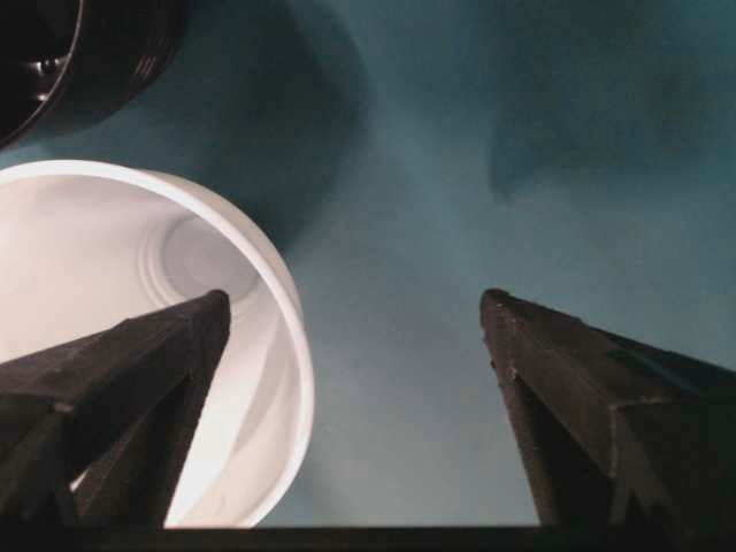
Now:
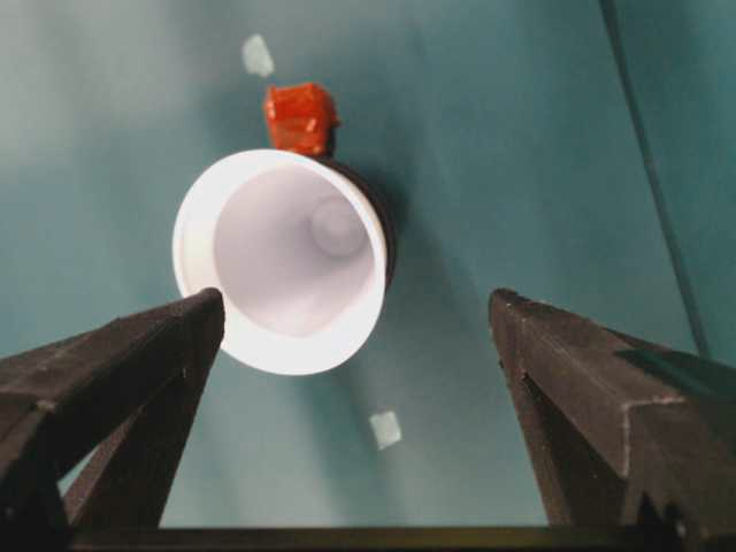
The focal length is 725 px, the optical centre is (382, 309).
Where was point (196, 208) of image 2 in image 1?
out of view
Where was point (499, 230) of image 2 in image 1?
out of view
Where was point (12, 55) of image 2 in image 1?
out of view
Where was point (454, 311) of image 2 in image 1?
[327, 80]
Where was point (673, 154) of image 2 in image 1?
out of view
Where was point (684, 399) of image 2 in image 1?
on the gripper
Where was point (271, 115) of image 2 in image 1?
out of view
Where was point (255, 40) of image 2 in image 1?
out of view
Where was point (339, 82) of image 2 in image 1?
out of view
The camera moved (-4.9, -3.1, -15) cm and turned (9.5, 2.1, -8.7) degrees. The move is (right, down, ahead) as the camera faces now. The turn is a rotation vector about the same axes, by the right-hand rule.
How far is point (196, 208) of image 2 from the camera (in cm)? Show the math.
Match in image 1: out of view, so can't triangulate
Depth ~ 25.9 cm
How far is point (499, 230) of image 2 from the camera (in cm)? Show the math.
Match in image 1: out of view, so can't triangulate
Depth ~ 33.7 cm
